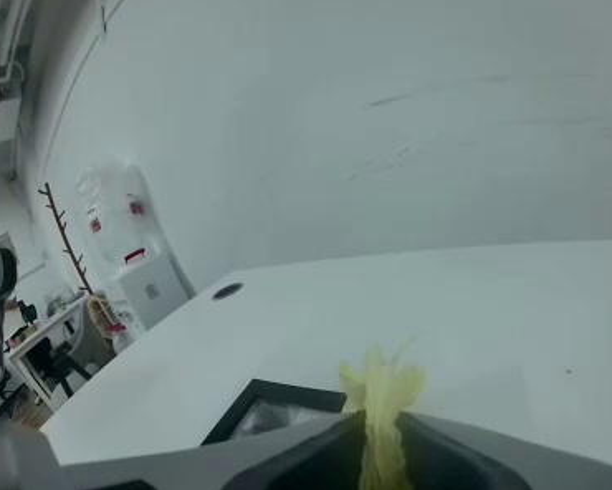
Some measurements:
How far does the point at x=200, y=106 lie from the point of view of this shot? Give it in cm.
About 85.8 cm
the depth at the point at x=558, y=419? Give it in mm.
About 75 mm
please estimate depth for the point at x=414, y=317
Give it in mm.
About 233 mm
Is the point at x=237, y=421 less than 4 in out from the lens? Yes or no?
No
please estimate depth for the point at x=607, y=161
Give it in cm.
About 29.6 cm
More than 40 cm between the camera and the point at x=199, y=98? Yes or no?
Yes
